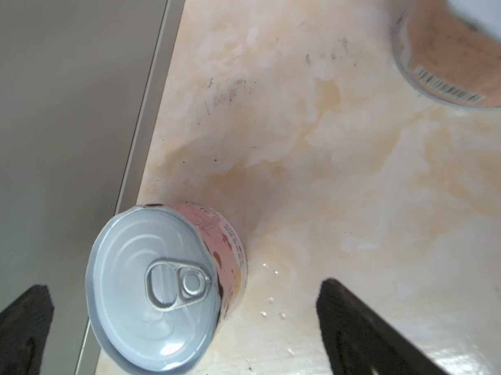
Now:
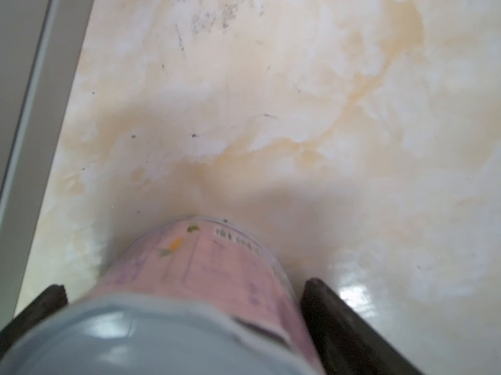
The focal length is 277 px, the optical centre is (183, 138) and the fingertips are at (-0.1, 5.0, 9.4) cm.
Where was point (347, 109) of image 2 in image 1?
[299, 142]
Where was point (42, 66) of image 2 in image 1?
[139, 127]
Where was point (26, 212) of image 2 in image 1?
[129, 203]
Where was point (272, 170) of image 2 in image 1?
[258, 178]
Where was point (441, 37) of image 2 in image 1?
[350, 99]
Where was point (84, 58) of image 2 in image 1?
[158, 122]
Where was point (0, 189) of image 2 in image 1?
[119, 191]
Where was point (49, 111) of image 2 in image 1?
[142, 150]
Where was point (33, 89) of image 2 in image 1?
[135, 139]
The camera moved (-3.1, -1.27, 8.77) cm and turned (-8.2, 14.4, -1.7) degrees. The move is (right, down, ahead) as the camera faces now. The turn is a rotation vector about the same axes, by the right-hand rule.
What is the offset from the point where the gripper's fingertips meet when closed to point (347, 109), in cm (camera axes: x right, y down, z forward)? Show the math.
Same point in image 1: (299, 142)
Lens distortion: small
Corrected for the turn = (299, 142) rotated by (8.2, -14.4, 1.7) degrees = (224, 105)
Shift in x = 224 - 347 = -123 px
Pixels from centre = 224 - 183 = 41 px
Depth = (focal length * move right - pixels from centre * move ahead) / shift = (277 * (-3.1) - 41 * 8.77) / (-123) = (-858.7 - 359.57) / (-123) = -1218.27 / (-123) = 9.9 cm
Right of the camera = (x - centre x) * depth / focal length = (347 - 183) * 9.9 / 277 = 5.9 cm
Down from the camera = (y - centre y) * depth / focal length = (109 - 138) * 9.9 / 277 = -1.0 cm
Offset = (right, down, depth) - fingertips = (5.9, -1.0, 9.9) - (-0.1, 5.0, 9.4) = (6.0, -6.0, 0.5) cm
Would the fingertips close on that exact spot? no
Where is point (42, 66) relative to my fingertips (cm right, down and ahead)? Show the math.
Same point in image 1: (139, 127)
Lens distortion: small
Corrected for the turn = (139, 127) rotated by (8.2, -14.4, 1.7) degrees = (62, 82)
Shift in x = 62 - 42 = 20 px
Pixels from centre = 62 - 183 = -121 px
Depth = (focal length * move right - pixels from centre * move ahead) / shift = (277 * (-3.1) - (-121) * 8.77) / 20 = (-858.7 - (-1061.17)) / 20 = 202.47 / 20 = 10.1 cm
Right of the camera = (x - centre x) * depth / focal length = (42 - 183) * 10.1 / 277 = -5.1 cm
Down from the camera = (y - centre y) * depth / focal length = (66 - 138) * 10.1 / 277 = -2.6 cm
Offset = (right, down, depth) - fingertips = (-5.1, -2.6, 10.1) - (-0.1, 5.0, 9.4) = (-5.0, -7.6, 0.7) cm
Would the fingertips close on that exact spot? no
